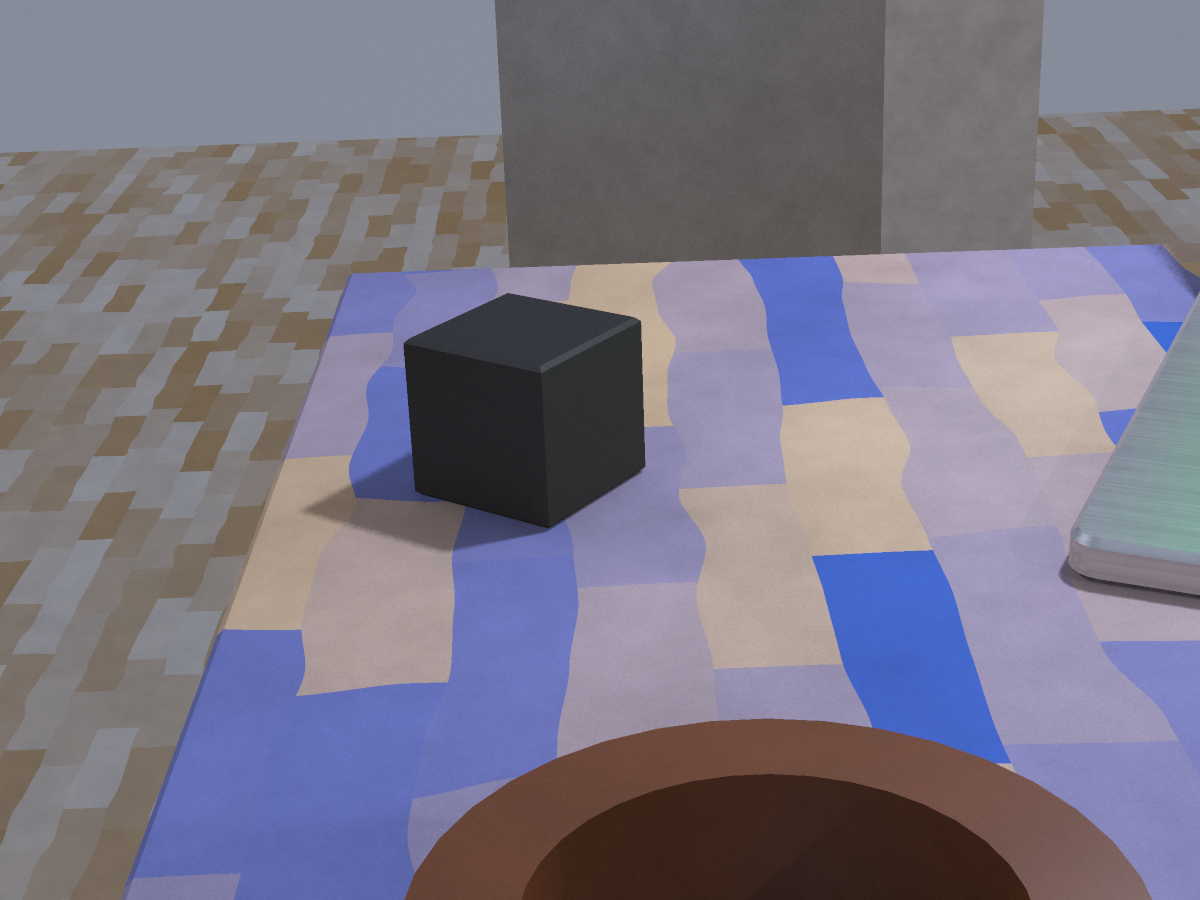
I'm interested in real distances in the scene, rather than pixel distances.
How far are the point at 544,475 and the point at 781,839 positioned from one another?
0.672 feet

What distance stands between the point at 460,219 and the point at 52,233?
86.7 cm

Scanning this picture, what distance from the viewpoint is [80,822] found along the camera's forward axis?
2080mm

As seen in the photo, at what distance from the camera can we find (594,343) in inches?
20.68

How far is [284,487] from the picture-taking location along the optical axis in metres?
0.558

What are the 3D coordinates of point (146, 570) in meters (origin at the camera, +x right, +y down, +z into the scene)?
(-0.610, 0.162, 2.637)

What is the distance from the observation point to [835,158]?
7.822ft

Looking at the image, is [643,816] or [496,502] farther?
[496,502]

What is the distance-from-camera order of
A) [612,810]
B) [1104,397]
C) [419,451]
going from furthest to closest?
[1104,397], [419,451], [612,810]

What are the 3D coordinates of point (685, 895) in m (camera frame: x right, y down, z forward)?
(0.014, 0.075, 0.330)

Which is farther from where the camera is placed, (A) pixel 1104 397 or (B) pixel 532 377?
(A) pixel 1104 397

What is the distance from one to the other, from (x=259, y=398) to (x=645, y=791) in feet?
9.692

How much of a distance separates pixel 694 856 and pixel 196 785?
0.439 feet

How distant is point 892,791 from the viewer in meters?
0.317

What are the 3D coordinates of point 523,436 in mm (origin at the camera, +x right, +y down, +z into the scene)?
(-20, -4, 518)

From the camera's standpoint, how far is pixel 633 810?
0.319 meters

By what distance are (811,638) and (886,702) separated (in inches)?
1.32

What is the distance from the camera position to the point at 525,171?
2388 mm

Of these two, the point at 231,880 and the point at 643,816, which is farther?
the point at 231,880

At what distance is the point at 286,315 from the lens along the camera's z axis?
3601mm

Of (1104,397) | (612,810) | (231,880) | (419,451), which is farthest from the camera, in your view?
(1104,397)

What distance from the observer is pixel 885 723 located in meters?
0.428

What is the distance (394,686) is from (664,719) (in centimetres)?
6.4
